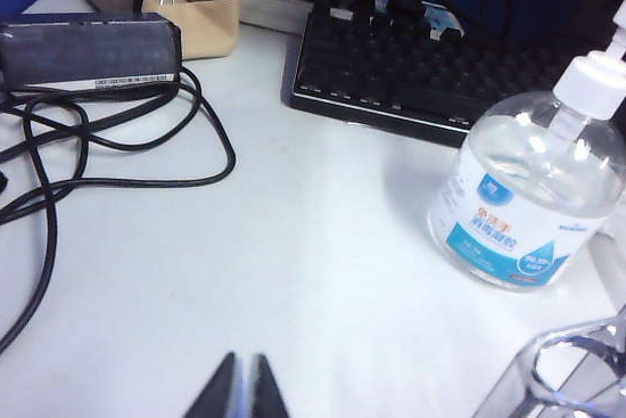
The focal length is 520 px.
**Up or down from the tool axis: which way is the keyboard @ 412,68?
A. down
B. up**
A.

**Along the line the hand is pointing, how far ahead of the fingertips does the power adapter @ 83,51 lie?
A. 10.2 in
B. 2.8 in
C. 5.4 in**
A.

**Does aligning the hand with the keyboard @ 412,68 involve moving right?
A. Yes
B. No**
A.

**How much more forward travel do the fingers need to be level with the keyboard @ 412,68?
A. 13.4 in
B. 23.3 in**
A.

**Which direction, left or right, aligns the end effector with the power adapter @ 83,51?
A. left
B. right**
A.

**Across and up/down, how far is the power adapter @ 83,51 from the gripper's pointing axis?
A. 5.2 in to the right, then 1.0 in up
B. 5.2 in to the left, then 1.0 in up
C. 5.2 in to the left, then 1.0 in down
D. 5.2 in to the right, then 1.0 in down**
C.

